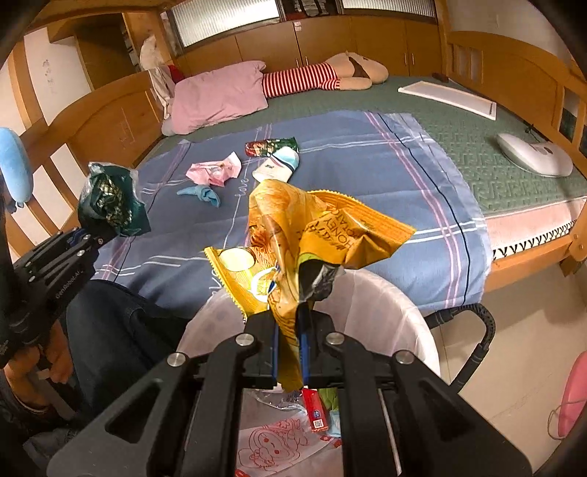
1. I'd like the distance from the camera to the yellow chip bag at (316, 239). Reply in plain English.
4.0 inches from the camera.
2. How far does the camera sit from the lined trash bin at (385, 316)? Reply in plain English.
It's roughly 8.2 inches from the lens.
3. Of the point at (466, 237) and the point at (280, 222), which one is farther from the camera? Reply in plain English.
That's the point at (466, 237).
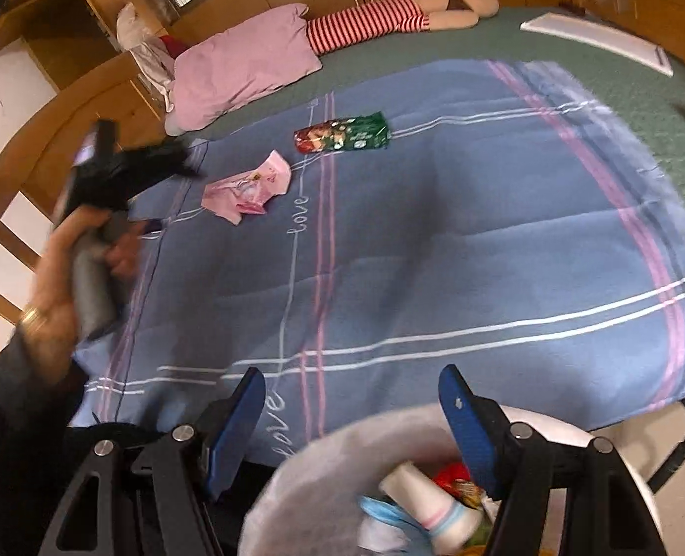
4. I'd like the distance from the camera to the white trash basket at (305, 545). Reply in plain English.
7.1 inches from the camera.
5. How far does the camera sit from the pink pillow at (240, 75)? Reply in plain English.
It's roughly 29.0 inches from the lens.
6. Of the point at (485, 176) and the point at (326, 448), which one is farther from the camera? Reply in plain English.
That's the point at (485, 176).
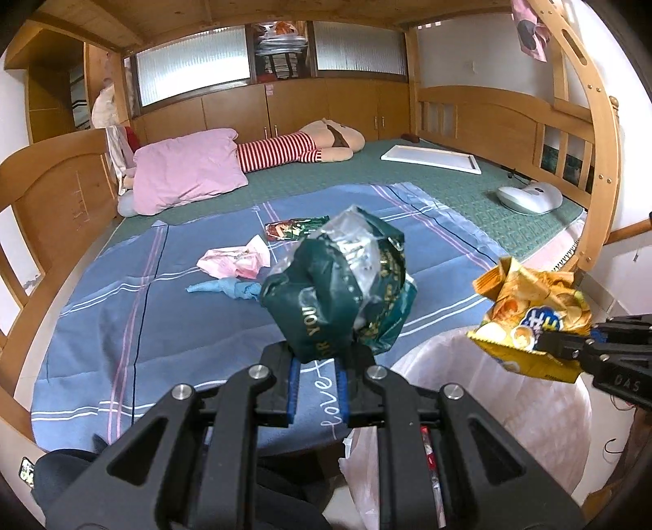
7. I'd like the distance from the camera to the point at (156, 116). Reply in plain English.
41.9 inches from the camera.
8. How far does the camera sit from the green wrapper at (338, 285)? Reply in plain English.
It's roughly 3.0 inches from the lens.
9. Of the point at (170, 143) and the point at (453, 148), which one is farther from the camera? Reply in plain English.
That's the point at (453, 148).
